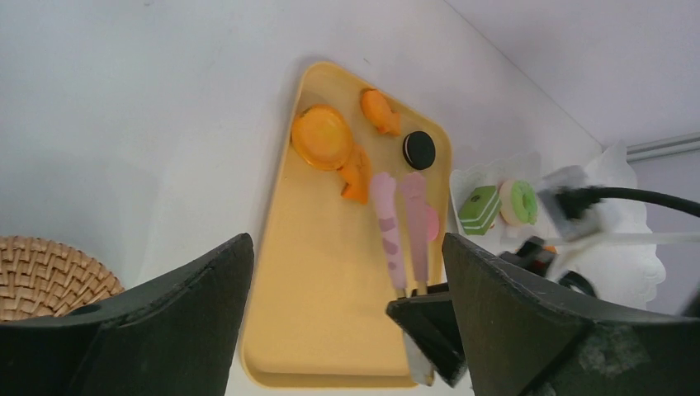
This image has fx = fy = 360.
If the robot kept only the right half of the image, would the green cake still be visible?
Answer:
yes
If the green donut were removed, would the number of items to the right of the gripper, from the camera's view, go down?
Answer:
yes
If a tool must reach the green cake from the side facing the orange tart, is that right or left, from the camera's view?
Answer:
left
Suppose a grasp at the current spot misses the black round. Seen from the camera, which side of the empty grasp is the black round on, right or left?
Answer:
right
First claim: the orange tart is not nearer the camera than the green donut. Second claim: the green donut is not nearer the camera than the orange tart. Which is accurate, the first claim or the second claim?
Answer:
the second claim
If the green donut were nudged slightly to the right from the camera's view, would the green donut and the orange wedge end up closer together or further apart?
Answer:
further apart
